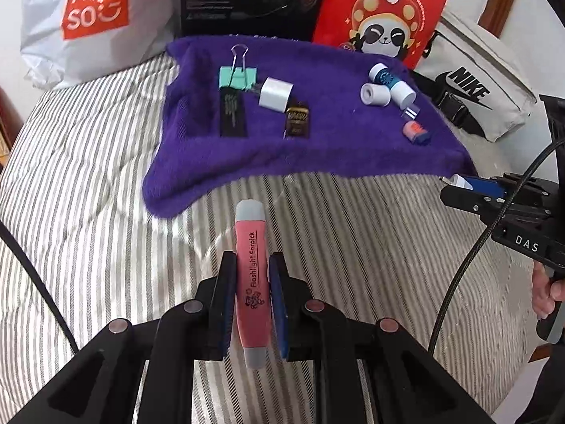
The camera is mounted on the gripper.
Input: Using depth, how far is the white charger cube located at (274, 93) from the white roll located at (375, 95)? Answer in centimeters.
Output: 14.2
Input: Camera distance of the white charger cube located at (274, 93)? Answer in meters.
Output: 0.228
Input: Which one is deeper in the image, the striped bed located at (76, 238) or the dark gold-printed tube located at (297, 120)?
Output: dark gold-printed tube
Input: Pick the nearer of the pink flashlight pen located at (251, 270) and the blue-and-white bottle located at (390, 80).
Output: pink flashlight pen
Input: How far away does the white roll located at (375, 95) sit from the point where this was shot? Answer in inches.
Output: 10.4
